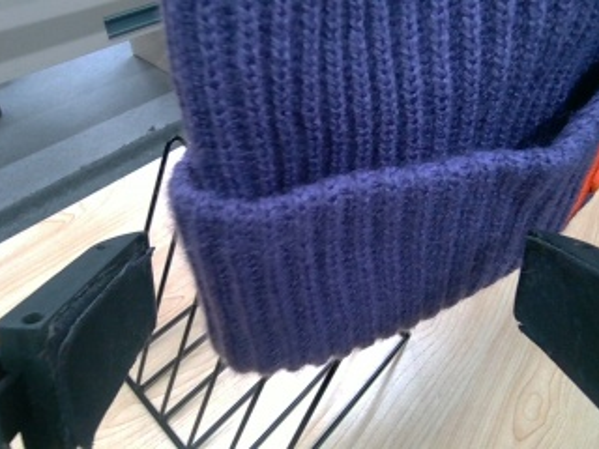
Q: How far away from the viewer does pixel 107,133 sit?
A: Roughly 150.5 cm
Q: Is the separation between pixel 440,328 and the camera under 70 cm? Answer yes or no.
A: Yes
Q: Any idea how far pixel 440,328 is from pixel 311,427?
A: Roughly 14.4 cm
